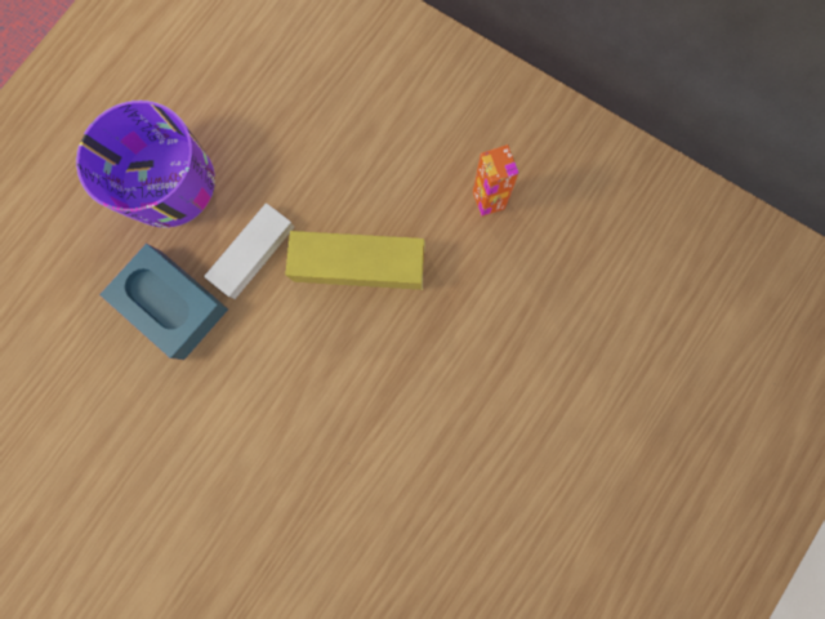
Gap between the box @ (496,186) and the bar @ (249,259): 19 centimetres
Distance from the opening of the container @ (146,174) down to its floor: 6 centimetres
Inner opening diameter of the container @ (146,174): 10 centimetres
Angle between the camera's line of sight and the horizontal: 81 deg
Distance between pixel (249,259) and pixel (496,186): 25 centimetres
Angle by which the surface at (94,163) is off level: 86 deg
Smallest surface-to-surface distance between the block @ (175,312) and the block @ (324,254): 7 centimetres
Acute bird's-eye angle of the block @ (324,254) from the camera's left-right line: 4 deg
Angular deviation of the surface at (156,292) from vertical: 90 deg
